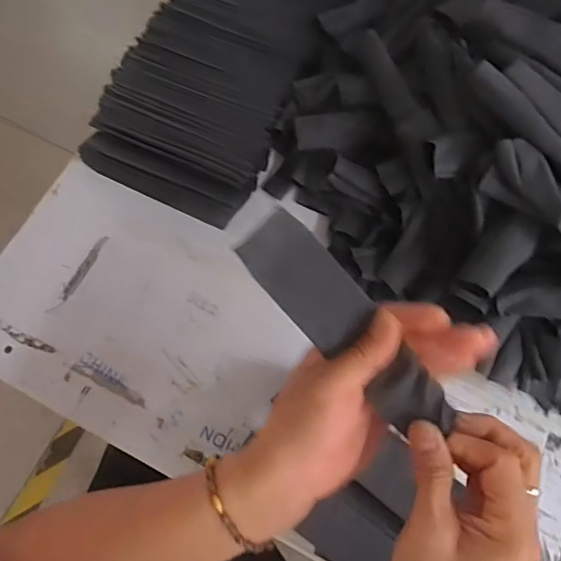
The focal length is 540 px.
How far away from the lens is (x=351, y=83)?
57.2cm

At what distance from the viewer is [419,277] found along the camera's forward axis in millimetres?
549

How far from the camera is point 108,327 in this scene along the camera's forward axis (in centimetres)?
55.3

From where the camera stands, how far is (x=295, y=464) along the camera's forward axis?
0.325 metres

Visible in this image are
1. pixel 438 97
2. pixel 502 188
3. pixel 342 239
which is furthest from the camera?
pixel 342 239

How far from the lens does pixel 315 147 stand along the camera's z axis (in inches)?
22.81

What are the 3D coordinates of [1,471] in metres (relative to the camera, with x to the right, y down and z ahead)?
(-0.657, 0.449, 1.260)

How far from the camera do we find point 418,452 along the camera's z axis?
12.59 inches

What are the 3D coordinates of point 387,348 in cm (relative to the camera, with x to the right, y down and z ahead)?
(6.4, 4.1, 32.3)

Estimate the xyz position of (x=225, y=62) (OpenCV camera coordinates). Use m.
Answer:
(-0.064, -0.254, 0.623)

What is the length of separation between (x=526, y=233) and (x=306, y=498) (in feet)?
0.968

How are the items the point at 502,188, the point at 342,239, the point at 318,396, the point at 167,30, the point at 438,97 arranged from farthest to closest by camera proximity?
the point at 167,30 > the point at 342,239 > the point at 438,97 > the point at 502,188 > the point at 318,396

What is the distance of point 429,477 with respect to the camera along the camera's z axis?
0.311 m

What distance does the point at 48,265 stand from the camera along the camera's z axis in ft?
1.867

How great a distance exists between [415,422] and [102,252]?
392 mm

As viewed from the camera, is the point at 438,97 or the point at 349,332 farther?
the point at 438,97

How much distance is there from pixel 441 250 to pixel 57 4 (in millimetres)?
2261

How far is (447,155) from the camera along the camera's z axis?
49.9cm

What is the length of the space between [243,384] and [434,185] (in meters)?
0.269

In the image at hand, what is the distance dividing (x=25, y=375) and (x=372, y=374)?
368 millimetres

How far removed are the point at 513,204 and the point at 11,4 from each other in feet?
7.386

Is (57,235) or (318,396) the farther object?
(57,235)

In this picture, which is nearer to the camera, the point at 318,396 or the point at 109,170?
the point at 318,396
